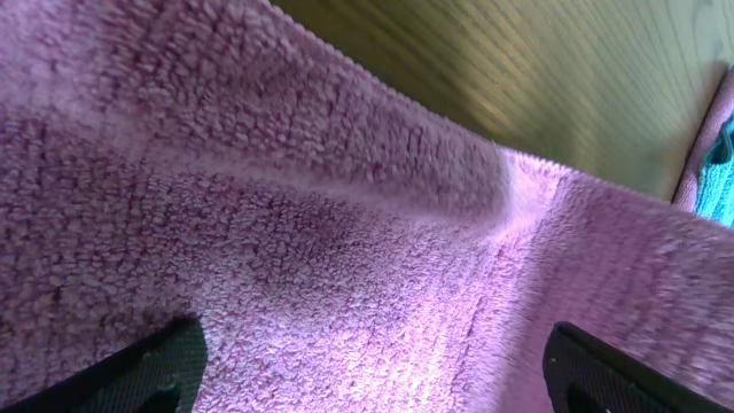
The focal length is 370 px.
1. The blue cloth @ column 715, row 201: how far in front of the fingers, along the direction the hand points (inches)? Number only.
9.8
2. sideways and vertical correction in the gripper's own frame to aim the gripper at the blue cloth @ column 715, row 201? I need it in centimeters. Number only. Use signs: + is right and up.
[33.0, -7.7]
